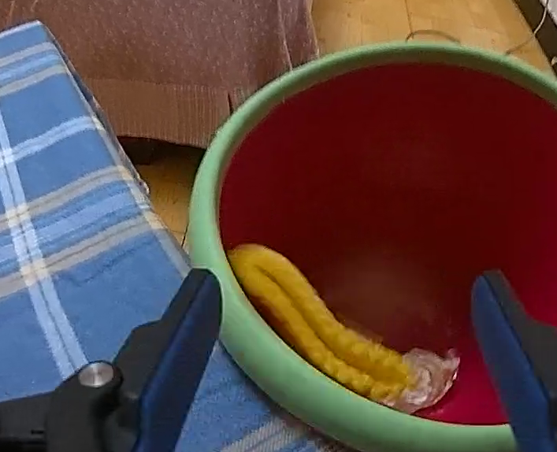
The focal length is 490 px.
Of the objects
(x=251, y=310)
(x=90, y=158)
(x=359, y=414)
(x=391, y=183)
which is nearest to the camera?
(x=359, y=414)

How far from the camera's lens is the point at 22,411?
0.255 ft

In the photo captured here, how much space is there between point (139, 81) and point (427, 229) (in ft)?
1.912

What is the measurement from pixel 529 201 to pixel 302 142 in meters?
0.162

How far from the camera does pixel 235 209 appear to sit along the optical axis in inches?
9.50

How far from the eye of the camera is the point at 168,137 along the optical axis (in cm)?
84.1

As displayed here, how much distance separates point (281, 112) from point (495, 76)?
139 millimetres

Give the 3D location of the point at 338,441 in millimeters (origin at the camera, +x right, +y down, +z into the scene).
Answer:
(19, 77, 159)

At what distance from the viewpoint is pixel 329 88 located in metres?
0.279

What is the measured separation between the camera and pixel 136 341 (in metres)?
0.093

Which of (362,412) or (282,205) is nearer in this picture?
(362,412)

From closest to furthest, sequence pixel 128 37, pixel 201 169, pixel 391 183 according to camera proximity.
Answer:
pixel 201 169 < pixel 391 183 < pixel 128 37

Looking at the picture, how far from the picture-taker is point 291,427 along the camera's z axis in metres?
0.171

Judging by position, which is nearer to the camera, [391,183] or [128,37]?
[391,183]

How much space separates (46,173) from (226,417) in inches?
6.25

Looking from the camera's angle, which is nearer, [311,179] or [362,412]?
[362,412]

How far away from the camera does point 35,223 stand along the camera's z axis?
222 millimetres

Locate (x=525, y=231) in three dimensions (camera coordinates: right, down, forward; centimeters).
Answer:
(17.4, 0.8, 31.3)

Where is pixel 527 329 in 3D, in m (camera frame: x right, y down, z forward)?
(0.049, 0.022, 0.087)

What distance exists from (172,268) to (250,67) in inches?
23.02

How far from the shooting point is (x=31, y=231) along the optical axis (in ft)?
0.717

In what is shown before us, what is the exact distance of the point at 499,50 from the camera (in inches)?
55.07

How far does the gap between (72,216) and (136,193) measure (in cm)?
3.6
